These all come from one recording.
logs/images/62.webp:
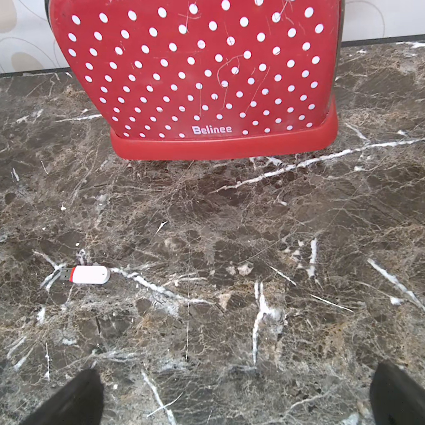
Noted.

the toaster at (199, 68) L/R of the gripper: left
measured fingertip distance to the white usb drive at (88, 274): 26.8 centimeters
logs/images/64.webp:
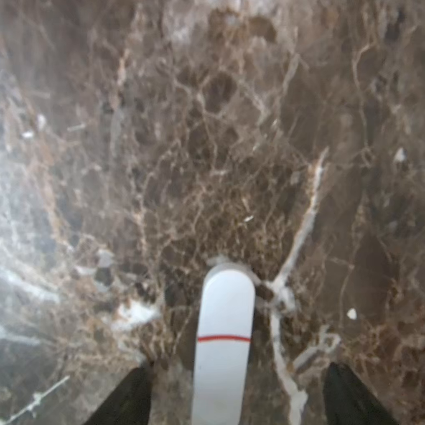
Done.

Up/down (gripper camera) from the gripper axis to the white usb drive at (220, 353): up
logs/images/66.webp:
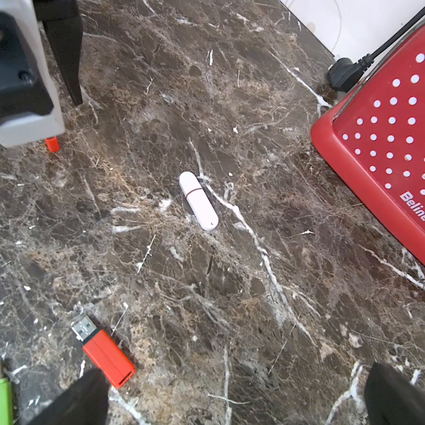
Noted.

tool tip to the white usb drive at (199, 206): 18.7 centimeters
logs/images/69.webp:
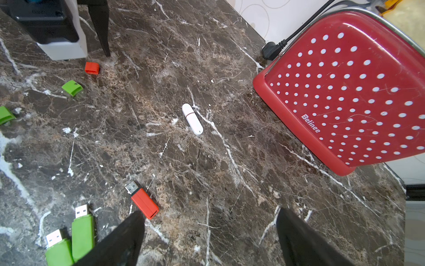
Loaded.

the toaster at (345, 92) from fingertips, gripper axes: 20.2 centimeters right / 3.7 centimeters up / 16.8 centimeters forward
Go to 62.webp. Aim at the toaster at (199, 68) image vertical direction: up
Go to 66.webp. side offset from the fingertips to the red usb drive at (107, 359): 9.6 centimeters left
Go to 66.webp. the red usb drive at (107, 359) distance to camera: 20.1 centimeters
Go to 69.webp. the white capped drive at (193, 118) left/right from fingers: 3.6 centimeters left
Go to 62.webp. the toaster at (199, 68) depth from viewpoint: 24.3 centimeters
